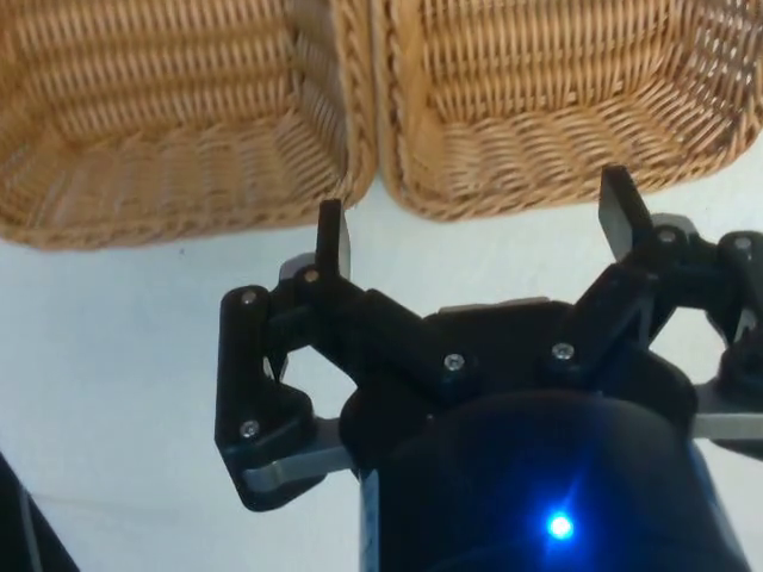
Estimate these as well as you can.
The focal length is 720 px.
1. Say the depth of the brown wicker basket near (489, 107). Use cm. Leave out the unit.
38.8
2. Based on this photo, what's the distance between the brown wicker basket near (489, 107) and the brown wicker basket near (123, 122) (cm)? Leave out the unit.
19.3
